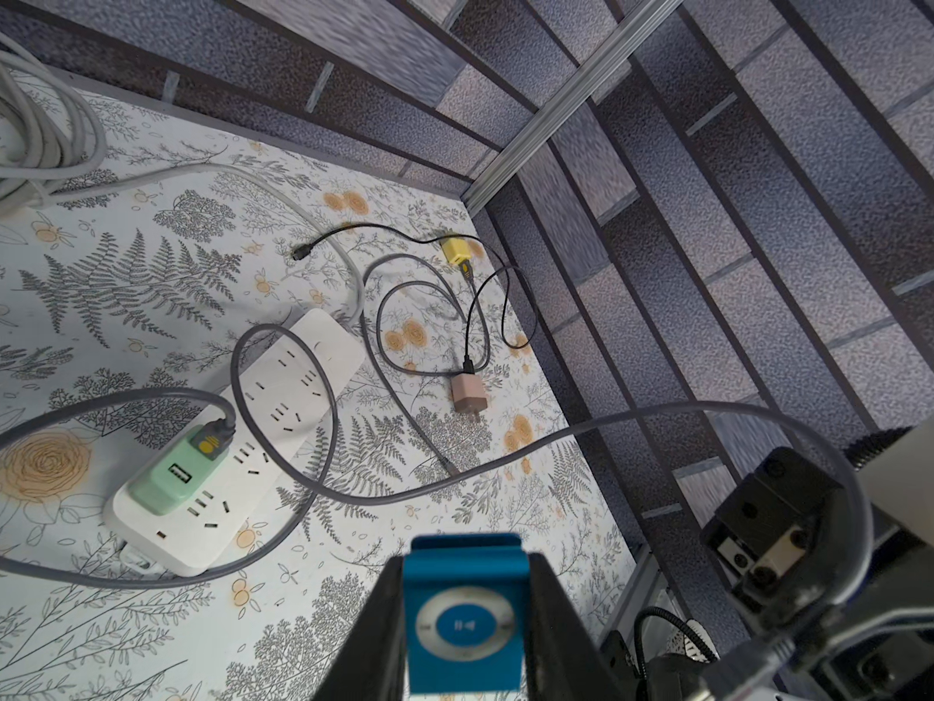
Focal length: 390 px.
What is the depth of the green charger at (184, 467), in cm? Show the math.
Actual size ≈ 2.7 cm
Endpoints: (168, 449), (201, 485)
Apparent size = √((201 − 168)² + (485 − 449)²) = 49 px
Distance from the camera = focal length × actual size / apparent size = 390 × 2.7 / 49 = 21.5 cm
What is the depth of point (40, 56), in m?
0.37
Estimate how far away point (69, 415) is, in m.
0.23
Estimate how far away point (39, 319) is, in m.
0.27
